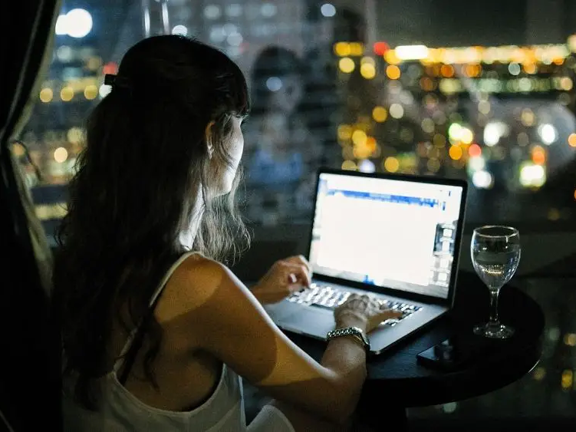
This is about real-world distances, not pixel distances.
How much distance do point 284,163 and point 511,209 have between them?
2.64 feet

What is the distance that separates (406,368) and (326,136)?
133cm

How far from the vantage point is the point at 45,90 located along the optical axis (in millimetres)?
2469

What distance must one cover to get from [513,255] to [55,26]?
4.65ft

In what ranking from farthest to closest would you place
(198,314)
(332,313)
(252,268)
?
1. (252,268)
2. (332,313)
3. (198,314)

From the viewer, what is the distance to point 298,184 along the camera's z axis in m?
2.53

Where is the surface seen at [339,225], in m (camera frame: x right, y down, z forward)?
(0.12, 0.02, 1.73)

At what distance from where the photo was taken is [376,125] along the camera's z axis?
254 cm

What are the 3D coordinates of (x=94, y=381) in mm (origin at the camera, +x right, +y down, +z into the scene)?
(-318, 272, 1168)

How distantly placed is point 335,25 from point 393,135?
43cm

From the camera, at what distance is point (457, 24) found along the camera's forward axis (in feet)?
7.97

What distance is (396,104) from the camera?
8.32 ft

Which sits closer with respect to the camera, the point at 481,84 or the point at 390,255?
the point at 390,255

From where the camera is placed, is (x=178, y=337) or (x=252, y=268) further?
(x=252, y=268)

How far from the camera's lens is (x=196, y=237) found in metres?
1.49

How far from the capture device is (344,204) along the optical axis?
172cm

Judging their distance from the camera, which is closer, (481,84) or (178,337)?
(178,337)

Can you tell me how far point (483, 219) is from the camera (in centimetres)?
247

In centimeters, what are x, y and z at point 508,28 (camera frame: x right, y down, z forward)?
(74, -63, 244)

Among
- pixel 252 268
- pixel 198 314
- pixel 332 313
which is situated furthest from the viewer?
pixel 252 268

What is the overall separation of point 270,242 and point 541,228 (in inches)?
36.4

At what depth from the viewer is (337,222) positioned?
173cm

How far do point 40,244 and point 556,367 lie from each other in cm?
170
